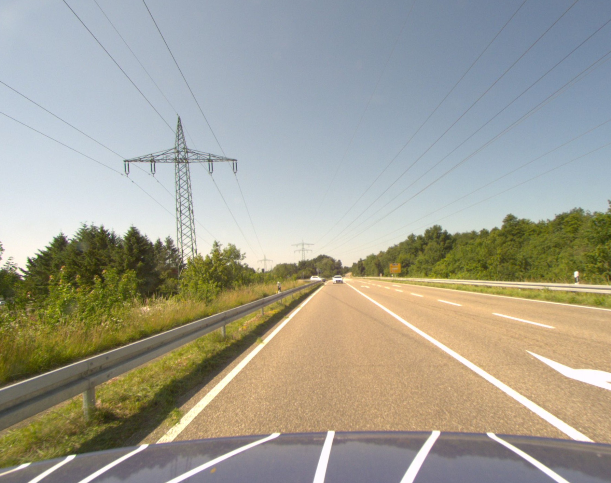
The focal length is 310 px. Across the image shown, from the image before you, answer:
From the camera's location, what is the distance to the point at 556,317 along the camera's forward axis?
9.46m

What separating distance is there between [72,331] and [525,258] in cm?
6943

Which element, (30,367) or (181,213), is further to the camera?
(181,213)

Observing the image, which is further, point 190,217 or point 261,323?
point 190,217

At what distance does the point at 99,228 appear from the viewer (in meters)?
61.3

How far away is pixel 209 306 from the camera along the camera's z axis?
55.2 ft

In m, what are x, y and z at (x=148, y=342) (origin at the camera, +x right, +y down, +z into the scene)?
(-4.74, 3.10, 9.68)

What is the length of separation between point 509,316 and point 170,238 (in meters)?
75.0

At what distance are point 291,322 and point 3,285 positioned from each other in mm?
12277

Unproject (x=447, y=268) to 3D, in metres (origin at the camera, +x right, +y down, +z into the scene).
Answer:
(25.85, 5.01, 54.10)

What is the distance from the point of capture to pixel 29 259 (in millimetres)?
69890

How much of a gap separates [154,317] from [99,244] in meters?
54.6

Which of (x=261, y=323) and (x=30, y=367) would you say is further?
(x=261, y=323)

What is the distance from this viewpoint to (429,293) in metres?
22.7

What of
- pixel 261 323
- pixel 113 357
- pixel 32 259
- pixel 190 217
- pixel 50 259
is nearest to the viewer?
pixel 113 357

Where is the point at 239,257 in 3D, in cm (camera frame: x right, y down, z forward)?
(-856, 225, 4260)

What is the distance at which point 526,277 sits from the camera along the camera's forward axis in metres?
43.2

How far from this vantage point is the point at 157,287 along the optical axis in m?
54.0

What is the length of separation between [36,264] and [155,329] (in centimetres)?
7872

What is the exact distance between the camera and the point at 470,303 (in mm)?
15180

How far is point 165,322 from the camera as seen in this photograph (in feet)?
37.2

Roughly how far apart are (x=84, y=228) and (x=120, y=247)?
1208 centimetres

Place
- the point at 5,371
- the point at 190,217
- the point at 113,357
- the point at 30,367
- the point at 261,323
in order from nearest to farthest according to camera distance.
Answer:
1. the point at 5,371
2. the point at 30,367
3. the point at 113,357
4. the point at 261,323
5. the point at 190,217
